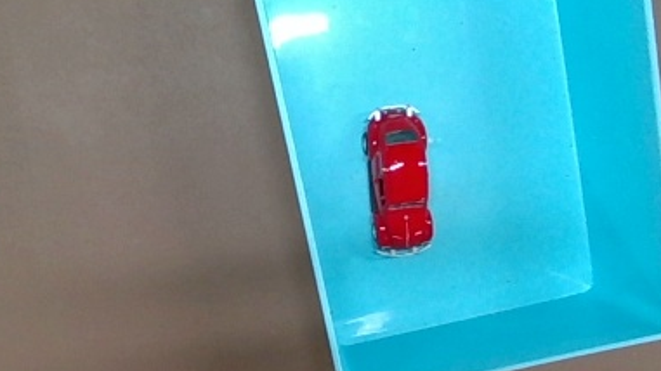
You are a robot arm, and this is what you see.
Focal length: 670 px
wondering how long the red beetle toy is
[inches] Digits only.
4.5

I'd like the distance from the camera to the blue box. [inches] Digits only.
20.1

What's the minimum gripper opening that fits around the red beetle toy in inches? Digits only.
1.7

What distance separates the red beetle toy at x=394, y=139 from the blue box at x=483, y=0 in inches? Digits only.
5.1

